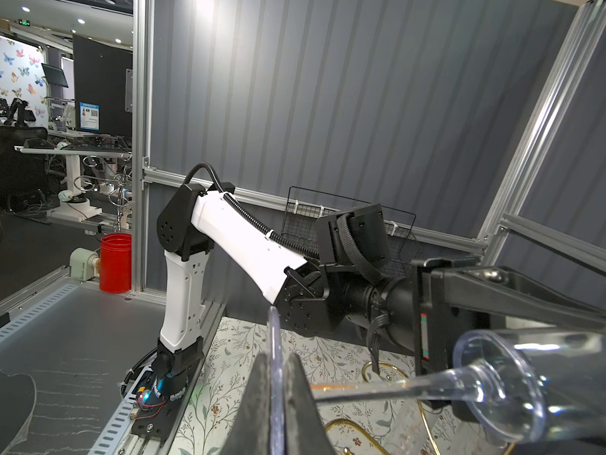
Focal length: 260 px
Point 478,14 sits 63.2 cm from the camera.
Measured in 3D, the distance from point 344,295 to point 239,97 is 58.3 cm.
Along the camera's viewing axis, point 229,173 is 71.9 cm out.
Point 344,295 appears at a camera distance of 28.5 cm.
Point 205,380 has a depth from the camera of 59.5 cm.
